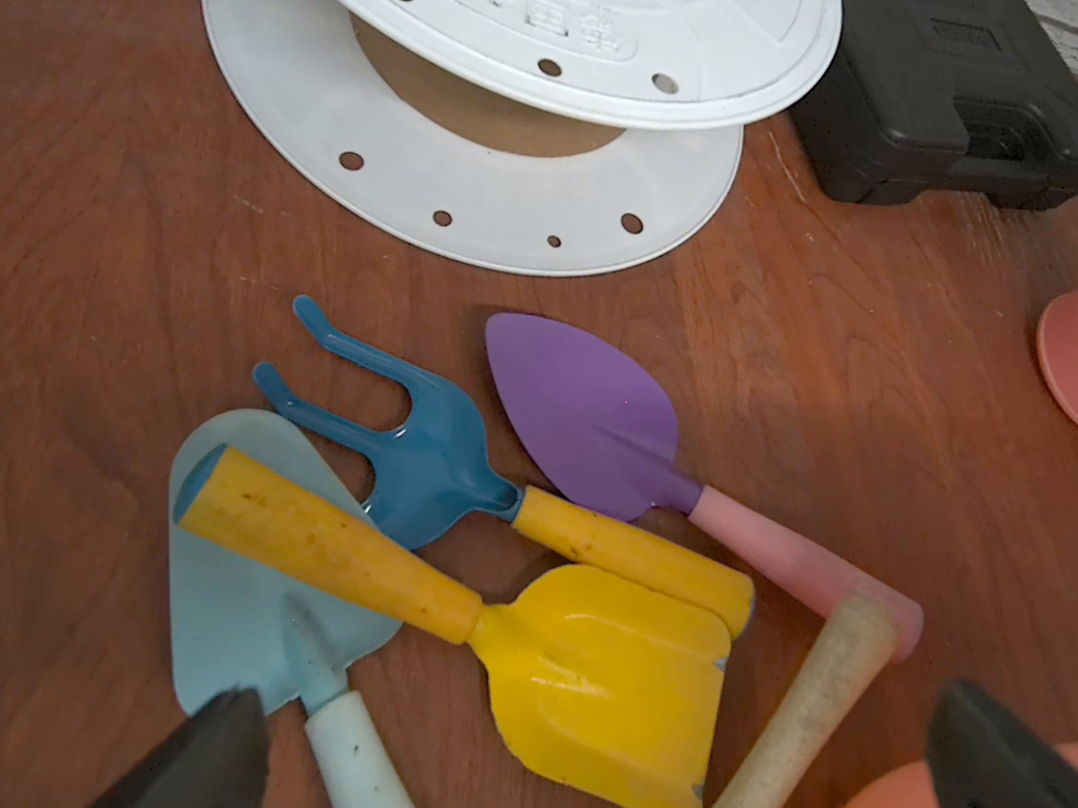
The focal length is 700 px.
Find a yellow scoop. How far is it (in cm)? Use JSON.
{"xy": [606, 659], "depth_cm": 24.9}
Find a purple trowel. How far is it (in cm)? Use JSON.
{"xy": [592, 414], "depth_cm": 30.2}
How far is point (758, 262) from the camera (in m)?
0.388
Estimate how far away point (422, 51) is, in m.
0.230
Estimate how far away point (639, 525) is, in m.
0.293
